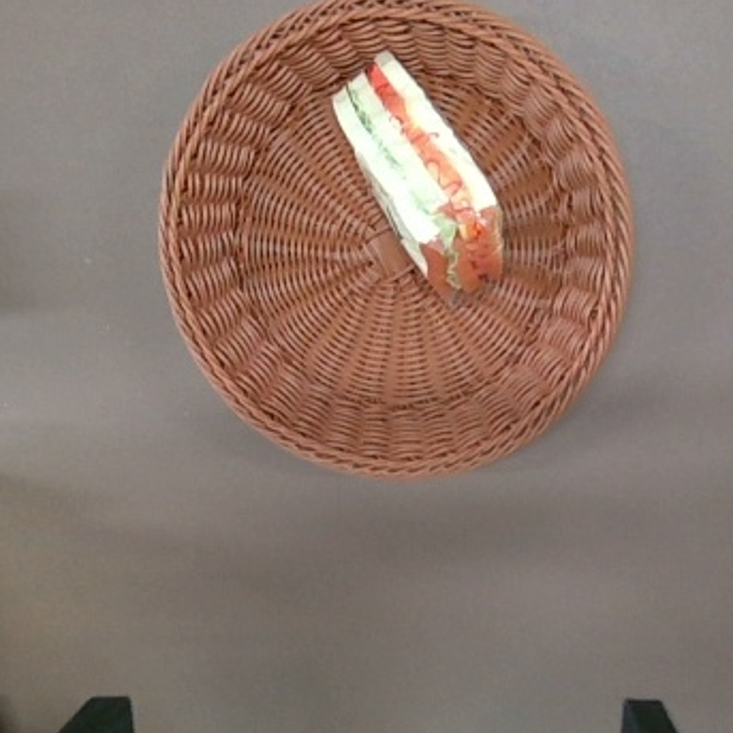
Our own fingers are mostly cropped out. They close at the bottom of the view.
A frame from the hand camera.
Input: Sideways move to line up with the basket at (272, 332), please.
a. 4.1 inches to the right
b. 4.1 inches to the left
Output: b.
Input: How far ahead of the fingertips, along the gripper's axis, is the sandwich?
a. 7.2 inches
b. 4.3 inches
c. 12.1 inches
Output: c.
Input: After a 29 inches push forward along its pointing axis, is the end effector still shy of the basket?
a. No
b. Yes
Output: a.
